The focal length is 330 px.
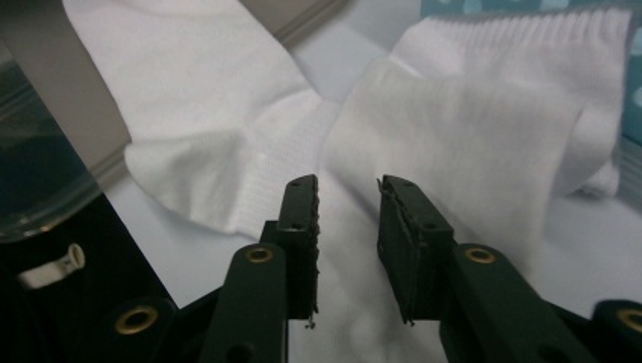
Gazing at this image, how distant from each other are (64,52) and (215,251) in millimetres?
158

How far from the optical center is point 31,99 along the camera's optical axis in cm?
17.2

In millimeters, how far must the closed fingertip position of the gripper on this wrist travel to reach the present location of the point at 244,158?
52

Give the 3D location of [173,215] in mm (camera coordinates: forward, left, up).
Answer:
(136, 61, -14)

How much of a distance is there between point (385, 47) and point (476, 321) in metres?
0.15

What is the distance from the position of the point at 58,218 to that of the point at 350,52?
6.06 inches

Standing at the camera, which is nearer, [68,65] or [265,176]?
[265,176]

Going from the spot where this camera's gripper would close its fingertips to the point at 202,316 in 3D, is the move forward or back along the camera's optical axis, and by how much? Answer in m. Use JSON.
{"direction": "back", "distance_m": 0.050}

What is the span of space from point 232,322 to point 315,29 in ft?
0.54

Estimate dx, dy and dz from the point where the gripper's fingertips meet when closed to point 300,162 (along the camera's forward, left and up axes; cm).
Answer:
(2.8, 1.7, 1.5)

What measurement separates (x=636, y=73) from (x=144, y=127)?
0.620ft

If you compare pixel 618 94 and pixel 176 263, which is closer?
pixel 618 94

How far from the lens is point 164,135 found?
139 mm

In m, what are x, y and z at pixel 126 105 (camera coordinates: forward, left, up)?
(0.150, 0.089, 0.035)

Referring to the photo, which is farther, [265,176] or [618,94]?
[265,176]

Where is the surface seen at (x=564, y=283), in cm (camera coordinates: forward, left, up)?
(11.1, -8.3, -3.5)

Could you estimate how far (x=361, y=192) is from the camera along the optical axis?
4.02 inches

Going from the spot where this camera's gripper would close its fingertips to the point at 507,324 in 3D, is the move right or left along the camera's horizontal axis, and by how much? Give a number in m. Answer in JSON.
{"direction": "right", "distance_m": 0.020}

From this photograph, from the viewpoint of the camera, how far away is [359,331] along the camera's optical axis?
10.8 centimetres

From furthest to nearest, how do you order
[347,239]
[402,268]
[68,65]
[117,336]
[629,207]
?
[68,65] > [629,207] > [347,239] > [402,268] > [117,336]

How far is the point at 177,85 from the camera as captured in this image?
15.2 centimetres

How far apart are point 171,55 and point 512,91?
14.9 cm

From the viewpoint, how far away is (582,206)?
122mm

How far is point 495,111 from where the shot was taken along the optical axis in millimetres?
84

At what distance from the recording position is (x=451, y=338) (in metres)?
0.07

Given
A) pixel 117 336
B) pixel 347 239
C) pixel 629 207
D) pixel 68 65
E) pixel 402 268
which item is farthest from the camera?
pixel 68 65

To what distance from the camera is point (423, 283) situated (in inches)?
2.80
